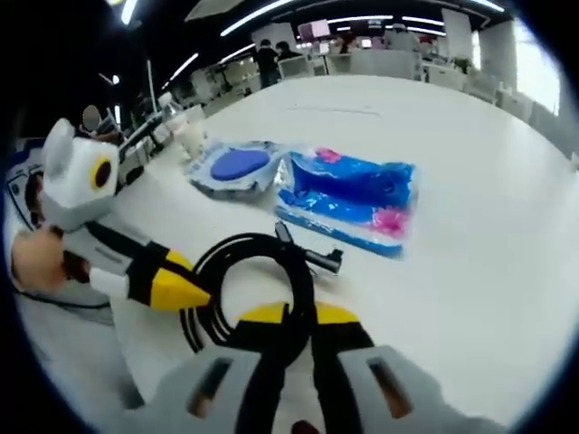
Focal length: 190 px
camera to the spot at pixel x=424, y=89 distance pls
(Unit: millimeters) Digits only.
455
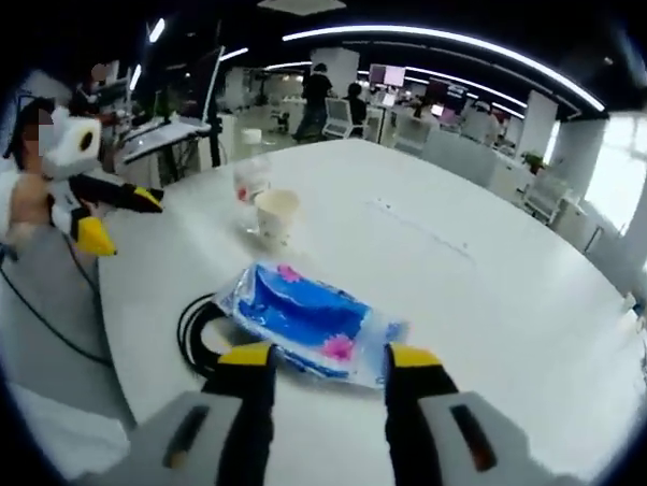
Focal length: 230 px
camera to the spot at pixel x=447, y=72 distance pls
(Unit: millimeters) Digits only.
3471
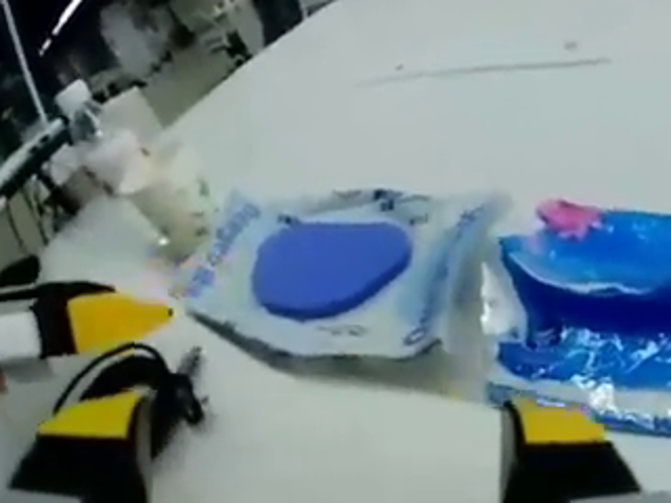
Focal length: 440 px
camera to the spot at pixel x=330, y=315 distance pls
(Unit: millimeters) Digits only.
232
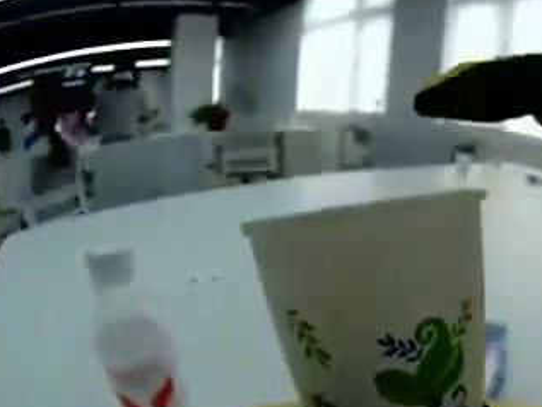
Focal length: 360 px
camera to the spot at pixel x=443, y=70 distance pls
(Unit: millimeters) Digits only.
2638
